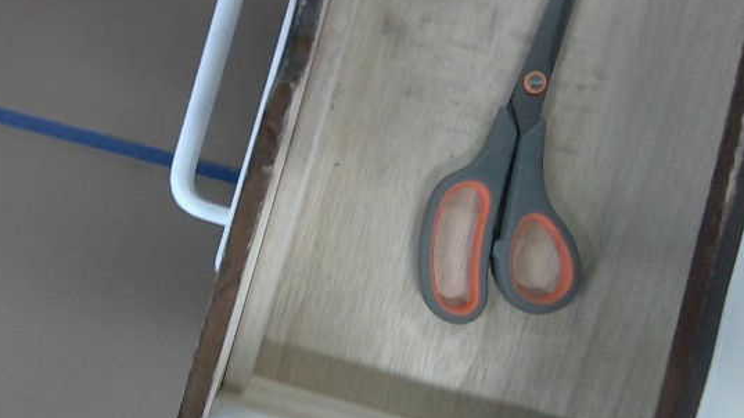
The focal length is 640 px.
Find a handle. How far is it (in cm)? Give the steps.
Position in the image: (464, 200)
Opposite edges: (427, 206), (495, 218)
Apparent size = sqrt((495 - 427)^2 + (218 - 206)^2) = 69 px
Real size: about 3.2 cm
Depth = focal length * real size / apparent size = 640 * 3.2 / 69 = 29.7 cm
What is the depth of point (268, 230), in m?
0.299
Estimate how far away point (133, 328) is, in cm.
41.8
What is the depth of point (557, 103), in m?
0.312
